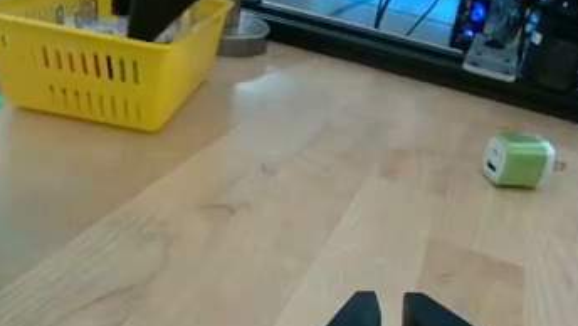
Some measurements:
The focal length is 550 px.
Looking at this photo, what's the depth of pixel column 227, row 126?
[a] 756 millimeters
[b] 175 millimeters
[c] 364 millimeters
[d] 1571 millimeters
c
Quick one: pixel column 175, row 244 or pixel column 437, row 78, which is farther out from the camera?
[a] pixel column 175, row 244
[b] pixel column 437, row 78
b
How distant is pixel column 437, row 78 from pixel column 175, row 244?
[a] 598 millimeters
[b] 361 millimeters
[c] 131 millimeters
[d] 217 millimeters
b
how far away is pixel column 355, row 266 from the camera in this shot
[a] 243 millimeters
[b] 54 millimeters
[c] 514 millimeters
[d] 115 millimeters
a
